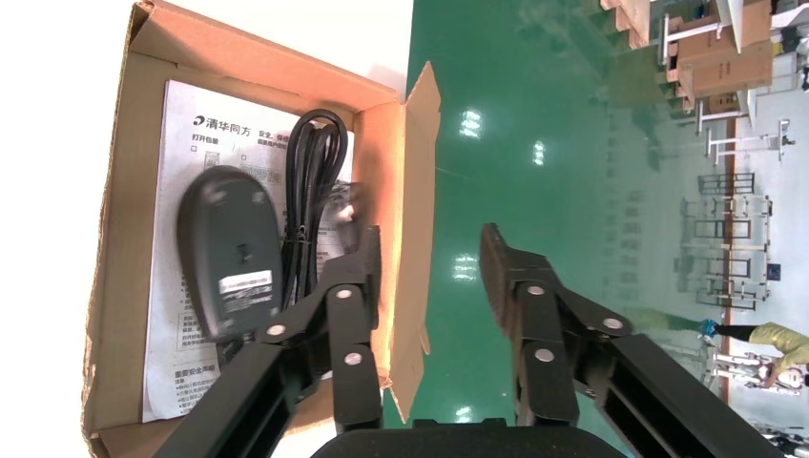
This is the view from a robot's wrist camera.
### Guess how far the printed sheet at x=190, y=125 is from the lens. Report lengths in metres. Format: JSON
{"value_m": 0.266}

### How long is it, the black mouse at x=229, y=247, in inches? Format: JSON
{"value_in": 4.3}

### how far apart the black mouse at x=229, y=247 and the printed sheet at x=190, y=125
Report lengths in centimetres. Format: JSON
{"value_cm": 8.3}

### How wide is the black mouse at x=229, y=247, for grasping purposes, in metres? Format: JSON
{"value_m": 0.064}

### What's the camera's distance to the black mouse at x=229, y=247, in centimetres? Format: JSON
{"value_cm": 26.4}

